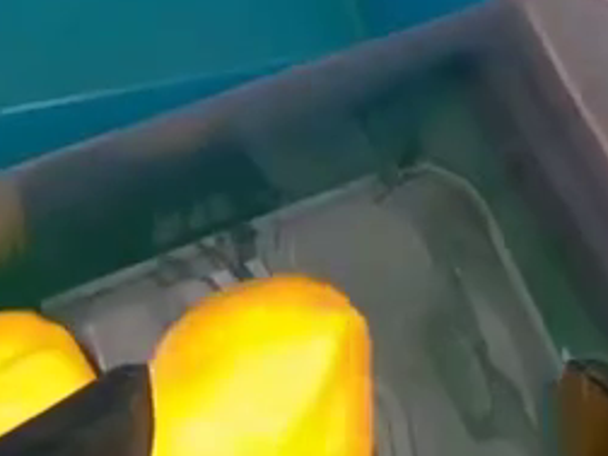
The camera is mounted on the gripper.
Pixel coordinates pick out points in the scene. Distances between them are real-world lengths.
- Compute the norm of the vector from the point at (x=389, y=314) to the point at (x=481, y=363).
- The distance is about 31 millimetres.
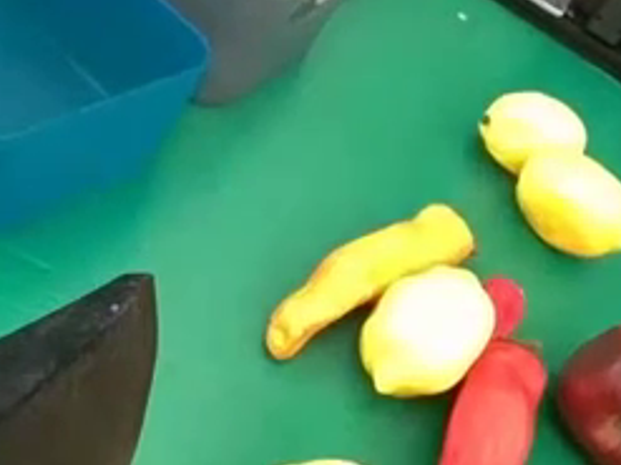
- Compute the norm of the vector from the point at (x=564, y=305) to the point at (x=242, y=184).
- The distance is about 187 millimetres.
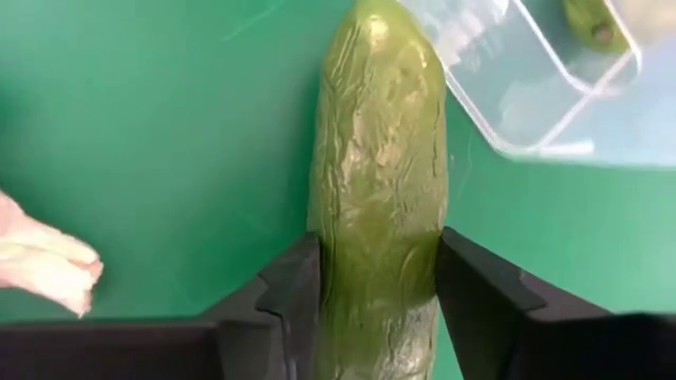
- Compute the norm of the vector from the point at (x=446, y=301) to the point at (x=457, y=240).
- The distance is about 17 millimetres.
